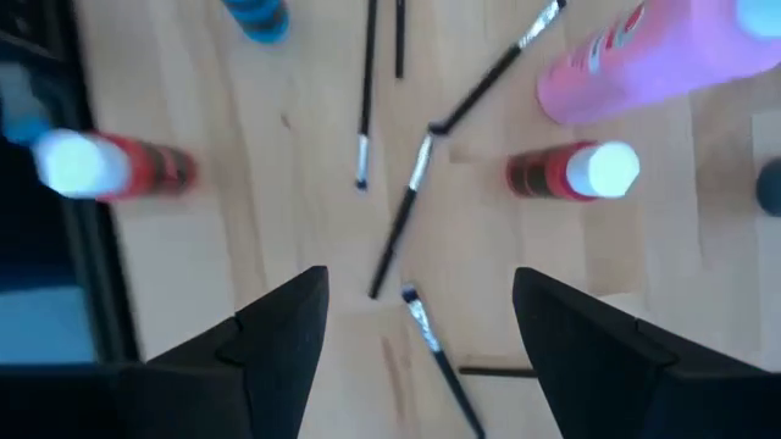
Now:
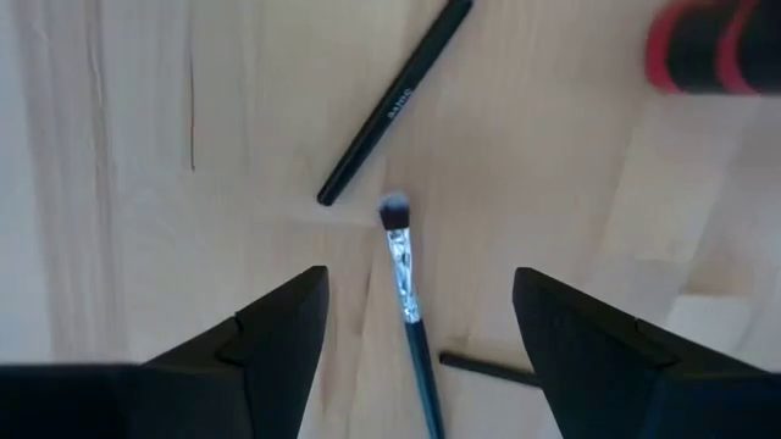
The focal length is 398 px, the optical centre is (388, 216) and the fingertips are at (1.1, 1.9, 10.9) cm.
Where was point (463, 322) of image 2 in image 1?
[467, 346]
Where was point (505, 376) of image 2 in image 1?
[506, 374]
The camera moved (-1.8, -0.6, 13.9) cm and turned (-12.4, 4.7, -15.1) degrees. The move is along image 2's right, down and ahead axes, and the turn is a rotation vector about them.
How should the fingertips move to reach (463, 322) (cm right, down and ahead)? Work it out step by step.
In image 1: (467, 346)
Lens distortion: small
Without the rotation = (467, 346) rotated by (12.4, -4.7, 15.1) degrees = (407, 267)
Shift in x = 407 − 463 = -56 px
Pixels from centre = 407 − 388 = 19 px
Depth = (focal length × move right − pixels from centre × move ahead) ÷ shift = (398 × (-1.8) − 19 × 13.9) ÷ (-56) = (-716.4 − 264.1) ÷ (-56) = -980.5 ÷ (-56) = 17.5 cm
Right of the camera = (x − centre x) × depth ÷ focal length = (463 − 388) × 17.5 ÷ 398 = 3.3 cm
Down from the camera = (y − centre y) × depth ÷ focal length = (322 − 216) × 17.5 ÷ 398 = 4.7 cm
Offset = (right, down, depth) − fingertips = (3.3, 4.7, 17.5) − (1.1, 1.9, 10.9) = (2.2, 2.8, 6.6) cm
Would the fingertips close on that exact spot? no
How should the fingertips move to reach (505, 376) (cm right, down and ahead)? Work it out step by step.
In image 1: (506, 374)
Lens distortion: small
Without the rotation = (506, 374) rotated by (12.4, -4.7, 15.1) degrees = (435, 299)
Shift in y = 299 − 376 = -77 px
Pixels from centre = 299 − 216 = 83 px
Depth = (focal length × move down − pixels from centre × move ahead) ÷ shift = (398 × (-0.6) − 83 × 13.9) ÷ (-77) = (-238.8 − 1153.7) ÷ (-77) = -1392.5 ÷ (-77) = 18.1 cm
Right of the camera = (x − centre x) × depth ÷ focal length = (505 − 388) × 18.1 ÷ 398 = 5.3 cm
Down from the camera = (y − centre y) × depth ÷ focal length = (376 − 216) × 18.1 ÷ 398 = 7.3 cm
Offset = (right, down, depth) − fingertips = (5.3, 7.3, 18.1) − (1.1, 1.9, 10.9) = (4.2, 5.4, 7.2) cm
Would the fingertips close on that exact spot? no
